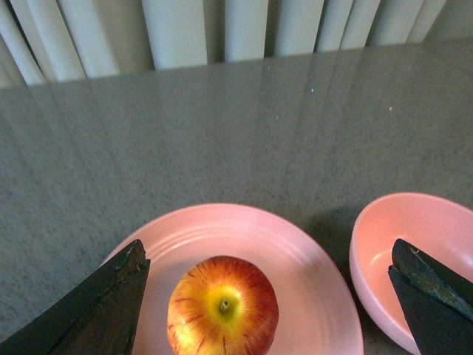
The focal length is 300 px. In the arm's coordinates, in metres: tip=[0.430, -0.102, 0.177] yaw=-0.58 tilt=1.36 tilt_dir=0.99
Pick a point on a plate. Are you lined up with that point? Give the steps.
Plate: at (319, 321)
Where the gripper would land if lowered vertically: (244, 337)
Offset right in the picture: about 0.062 m
Offset up in the picture: about 0.033 m
Picture right, in the arm's axes = (cos(yaw), sin(yaw)) = (cos(-0.58), sin(-0.58)) = (0.836, -0.548)
Picture up, in the arm's axes = (-sin(yaw), cos(yaw)) = (0.548, 0.836)
Move = offset right * picture right + offset up * picture up = 0.062 * (0.836, -0.548) + 0.033 * (0.548, 0.836) = (0.070, -0.006) m
Goal = tip + move = (0.430, -0.102) + (0.070, -0.006) = (0.500, -0.108) m
Length of the move = sqrt(0.070^2 + (-0.006)^2) = 0.070 m
Lined up (within 0.02 m)? 0.070 >= 0.02, so no
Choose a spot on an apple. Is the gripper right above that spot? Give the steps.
Apple: at (222, 310)
Where the gripper would land if lowered vertically: (244, 337)
Offset right in the picture: about -0.013 m
Offset up in the picture: about 0.016 m
Picture right, in the arm's axes = (cos(yaw), sin(yaw)) = (cos(-0.58), sin(-0.58)) = (0.836, -0.548)
Picture up, in the arm's axes = (-sin(yaw), cos(yaw)) = (0.548, 0.836)
Move = offset right * picture right + offset up * picture up = -0.013 * (0.836, -0.548) + 0.016 * (0.548, 0.836) = (-0.002, 0.020) m
Goal = tip + move = (0.430, -0.102) + (-0.002, 0.020) = (0.428, -0.082) m
Length of the move = sqrt((-0.002)^2 + 0.020^2) = 0.02010 m
Lined up (within 0.02 m)? 0.02010 >= 0.02, so no
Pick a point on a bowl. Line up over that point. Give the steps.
Bowl: at (434, 223)
Where the gripper would land if lowered vertically: (244, 337)
Offset right in the picture: about 0.170 m
Offset up in the picture: about 0.105 m
Picture right, in the arm's axes = (cos(yaw), sin(yaw)) = (cos(-0.58), sin(-0.58)) = (0.836, -0.548)
Picture up, in the arm's axes = (-sin(yaw), cos(yaw)) = (0.548, 0.836)
Move = offset right * picture right + offset up * picture up = 0.170 * (0.836, -0.548) + 0.105 * (0.548, 0.836) = (0.200, -0.005) m
Goal = tip + move = (0.430, -0.102) + (0.200, -0.005) = (0.630, -0.107) m
Length of the move = sqrt(0.200^2 + (-0.005)^2) = 0.200 m
Lined up to begin with (within 0.02 m)? 0.200 >= 0.02, so no
